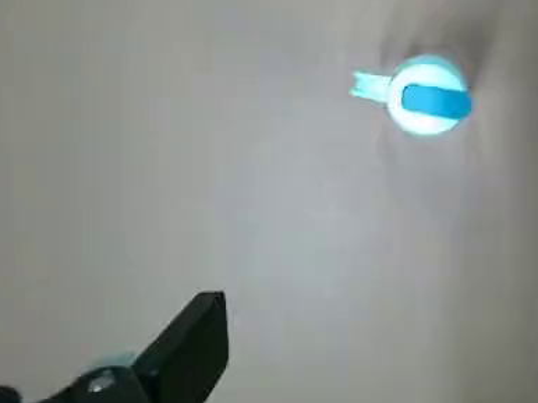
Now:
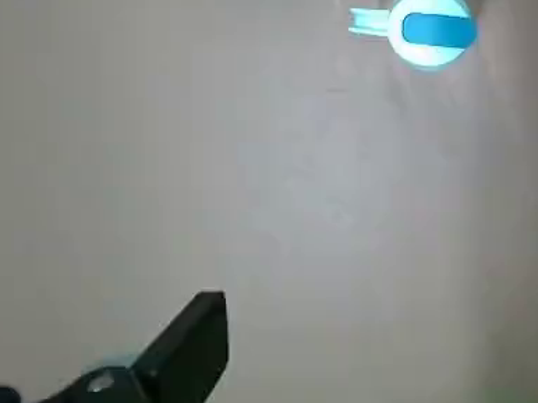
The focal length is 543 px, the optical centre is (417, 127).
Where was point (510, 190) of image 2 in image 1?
[494, 257]
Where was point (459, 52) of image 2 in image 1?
[454, 123]
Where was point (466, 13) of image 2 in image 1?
[463, 86]
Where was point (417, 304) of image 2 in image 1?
[395, 366]
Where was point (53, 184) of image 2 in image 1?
[44, 219]
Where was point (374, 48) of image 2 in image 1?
[372, 111]
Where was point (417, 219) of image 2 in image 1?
[401, 280]
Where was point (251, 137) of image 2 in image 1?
[246, 186]
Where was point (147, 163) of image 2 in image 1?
[140, 205]
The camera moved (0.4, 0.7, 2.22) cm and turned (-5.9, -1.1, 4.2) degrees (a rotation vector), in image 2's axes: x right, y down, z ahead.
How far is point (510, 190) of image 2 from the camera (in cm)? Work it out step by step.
Same point in image 1: (494, 257)
Lens distortion: small
Corrected for the turn = (494, 257) rotated by (5.9, 1.1, -4.2) degrees = (510, 193)
Parallax in y = 193 - 190 = 3 px, too small to triangulate
Estimated depth: about 61.5 cm
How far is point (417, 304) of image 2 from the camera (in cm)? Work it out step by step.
Same point in image 1: (395, 366)
Lens distortion: small
Corrected for the turn = (395, 366) rotated by (5.9, 1.1, -4.2) degrees = (421, 302)
Parallax in x = 421 - 417 = 4 px, too small to triangulate
Estimated depth: about 64.9 cm
